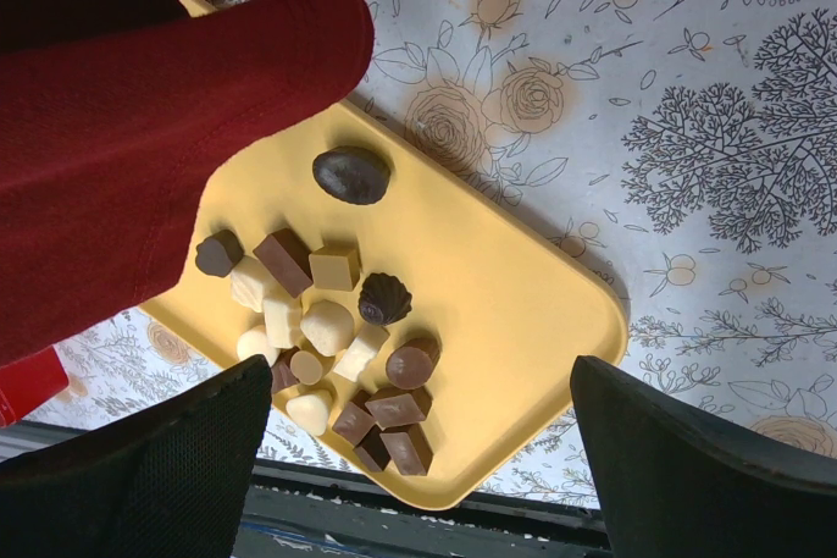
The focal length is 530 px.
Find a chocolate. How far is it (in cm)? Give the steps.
Position in the image: (350, 170)
Edges: (314, 161), (387, 186)
Span in pixels = √((387 - 314)² + (186 - 161)²) = 77 px
Real span ≈ 3.5 cm
Distance from the camera = focal length × real span / span in pixels = 530 × 3.5 / 77 = 24.1 cm
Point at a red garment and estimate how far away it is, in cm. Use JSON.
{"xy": [70, 134], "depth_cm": 10.1}
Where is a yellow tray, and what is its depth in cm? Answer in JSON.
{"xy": [519, 310], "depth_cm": 26.6}
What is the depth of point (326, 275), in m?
0.281
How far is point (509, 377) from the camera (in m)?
0.289
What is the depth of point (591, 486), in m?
0.311
